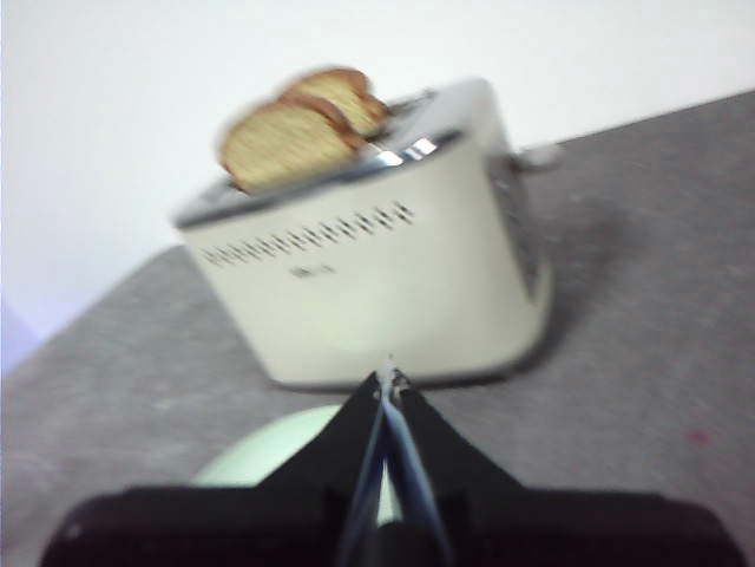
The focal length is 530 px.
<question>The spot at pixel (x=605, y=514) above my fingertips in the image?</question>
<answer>no</answer>
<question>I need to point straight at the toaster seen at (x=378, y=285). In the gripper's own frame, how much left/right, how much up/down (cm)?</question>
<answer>0.5 centimeters to the left, 5.7 centimeters down</answer>
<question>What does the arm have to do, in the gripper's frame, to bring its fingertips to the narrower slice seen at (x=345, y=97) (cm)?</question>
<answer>2.9 centimeters to the left, 5.7 centimeters up, 28.8 centimeters forward</answer>
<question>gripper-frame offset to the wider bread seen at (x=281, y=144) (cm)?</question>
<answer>6.8 centimeters to the left, 3.0 centimeters up, 24.0 centimeters forward</answer>
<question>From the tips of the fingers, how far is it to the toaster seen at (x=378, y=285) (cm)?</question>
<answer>21.9 centimeters</answer>
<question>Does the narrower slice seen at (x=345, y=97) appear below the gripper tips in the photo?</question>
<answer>no</answer>
